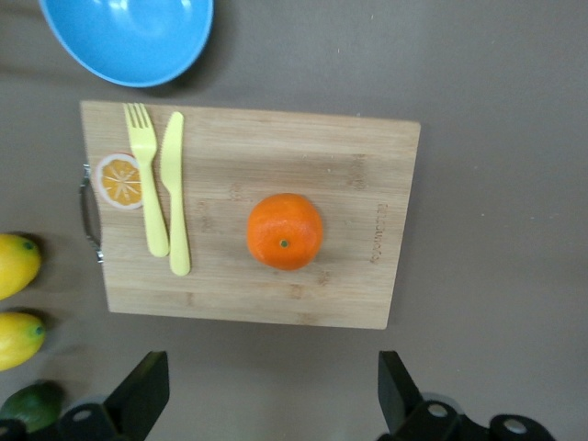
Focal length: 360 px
**need width of the orange at (x=285, y=225)
Report lengths in millimeters.**
Just about 71mm.

**Can you tell how far the orange at (x=285, y=225) is from the camera? Report lengths in millimeters.**
It's 319mm away.

